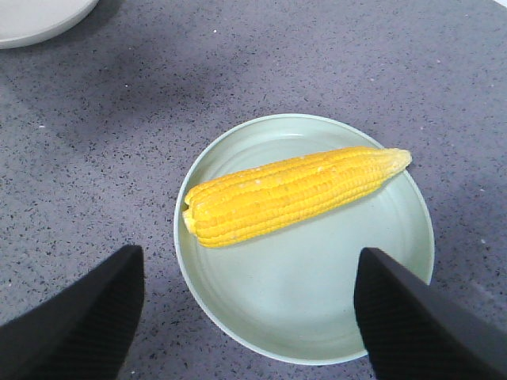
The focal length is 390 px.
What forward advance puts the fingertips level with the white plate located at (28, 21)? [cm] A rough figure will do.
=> approximately 31 cm
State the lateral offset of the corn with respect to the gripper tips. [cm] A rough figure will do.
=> 1 cm to the left
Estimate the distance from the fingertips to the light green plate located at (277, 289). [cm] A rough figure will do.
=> approximately 17 cm
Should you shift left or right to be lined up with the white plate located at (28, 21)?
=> left
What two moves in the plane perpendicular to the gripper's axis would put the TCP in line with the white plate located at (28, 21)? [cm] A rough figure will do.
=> 21 cm to the left, 7 cm up
